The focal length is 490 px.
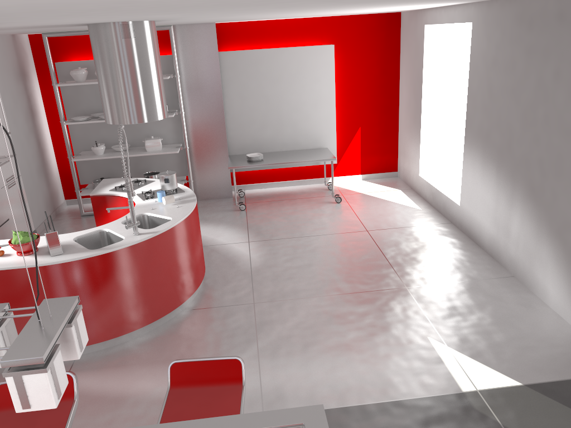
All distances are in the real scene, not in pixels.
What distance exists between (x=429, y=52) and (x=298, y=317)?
432 cm

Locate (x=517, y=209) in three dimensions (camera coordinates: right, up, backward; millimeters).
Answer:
(2237, 46, -4775)

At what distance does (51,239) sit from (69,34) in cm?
387

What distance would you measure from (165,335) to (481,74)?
413 centimetres

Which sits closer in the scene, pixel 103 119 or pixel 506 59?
pixel 506 59

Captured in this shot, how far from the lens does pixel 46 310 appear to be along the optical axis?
140 cm

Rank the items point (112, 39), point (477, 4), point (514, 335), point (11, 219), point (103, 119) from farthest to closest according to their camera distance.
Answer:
point (103, 119)
point (11, 219)
point (477, 4)
point (112, 39)
point (514, 335)

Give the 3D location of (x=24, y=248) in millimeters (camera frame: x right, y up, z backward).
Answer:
(-2044, -273, -3877)

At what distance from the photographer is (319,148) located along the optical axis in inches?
304

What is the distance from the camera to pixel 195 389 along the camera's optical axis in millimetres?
2525

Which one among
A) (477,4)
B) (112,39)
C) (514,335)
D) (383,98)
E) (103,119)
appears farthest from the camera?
(383,98)

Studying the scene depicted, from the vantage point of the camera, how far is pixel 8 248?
13.4 feet

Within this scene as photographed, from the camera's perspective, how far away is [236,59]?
7212mm

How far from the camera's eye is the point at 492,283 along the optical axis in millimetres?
4838

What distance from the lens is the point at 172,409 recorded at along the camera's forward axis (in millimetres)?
2398

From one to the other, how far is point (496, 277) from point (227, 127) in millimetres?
4407

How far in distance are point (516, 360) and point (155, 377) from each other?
9.01 feet

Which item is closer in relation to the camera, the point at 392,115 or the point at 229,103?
the point at 229,103

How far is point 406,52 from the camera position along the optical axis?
24.4 ft

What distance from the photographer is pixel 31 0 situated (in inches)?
77.1

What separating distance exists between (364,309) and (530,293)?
156 centimetres

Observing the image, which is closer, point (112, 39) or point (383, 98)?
point (112, 39)

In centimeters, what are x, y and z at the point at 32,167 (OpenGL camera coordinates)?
(-350, 64, -683)
